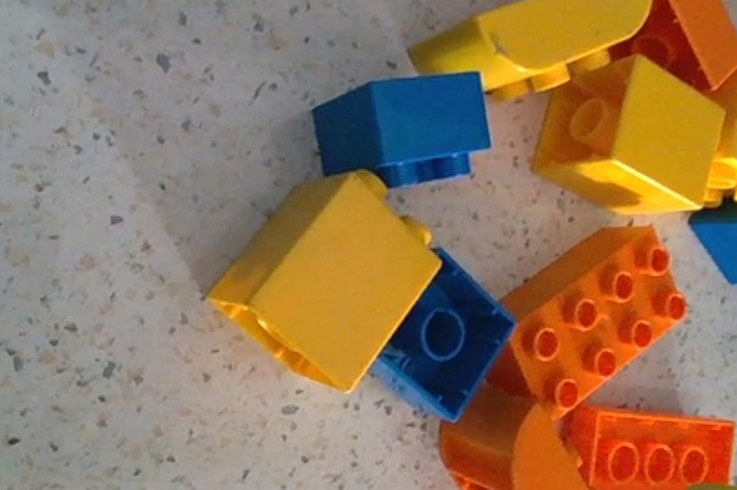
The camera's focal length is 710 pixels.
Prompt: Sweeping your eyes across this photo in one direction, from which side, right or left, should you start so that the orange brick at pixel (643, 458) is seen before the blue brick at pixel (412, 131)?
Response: right

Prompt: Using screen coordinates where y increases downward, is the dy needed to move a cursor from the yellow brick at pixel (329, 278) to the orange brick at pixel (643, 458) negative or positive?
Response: positive

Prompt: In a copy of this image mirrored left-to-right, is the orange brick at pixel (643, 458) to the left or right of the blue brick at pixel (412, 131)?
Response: left

